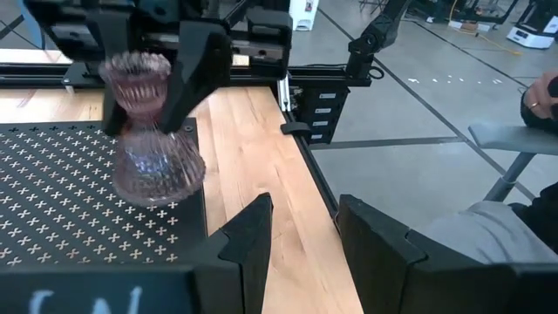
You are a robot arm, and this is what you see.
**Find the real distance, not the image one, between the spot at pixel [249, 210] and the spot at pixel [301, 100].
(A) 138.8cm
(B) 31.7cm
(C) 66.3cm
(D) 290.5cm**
(C) 66.3cm

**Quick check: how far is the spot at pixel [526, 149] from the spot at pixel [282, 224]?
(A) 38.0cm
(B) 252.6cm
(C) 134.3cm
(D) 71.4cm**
(D) 71.4cm

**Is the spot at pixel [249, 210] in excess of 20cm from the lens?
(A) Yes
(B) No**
(B) No

